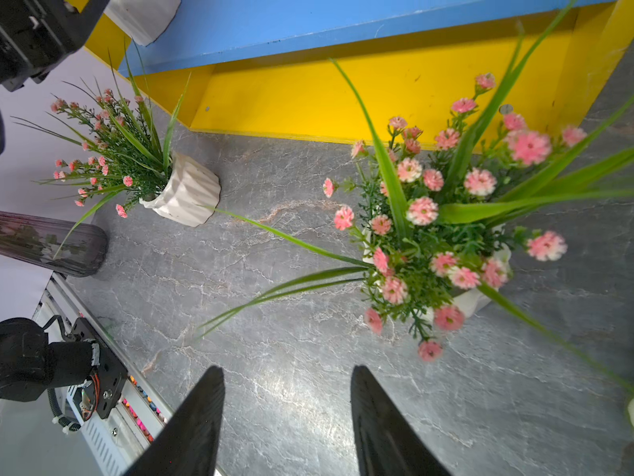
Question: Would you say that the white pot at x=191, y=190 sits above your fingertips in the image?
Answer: Yep.

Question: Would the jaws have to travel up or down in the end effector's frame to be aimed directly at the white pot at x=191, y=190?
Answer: down

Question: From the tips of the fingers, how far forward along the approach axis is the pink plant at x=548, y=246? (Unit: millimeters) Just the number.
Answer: 25

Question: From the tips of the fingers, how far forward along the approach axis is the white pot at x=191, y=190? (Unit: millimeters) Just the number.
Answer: 288

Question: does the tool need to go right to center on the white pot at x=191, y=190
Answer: Nope.

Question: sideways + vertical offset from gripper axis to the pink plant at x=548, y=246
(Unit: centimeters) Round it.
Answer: 10 to the right and 4 up

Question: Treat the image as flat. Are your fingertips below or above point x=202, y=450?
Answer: Above.

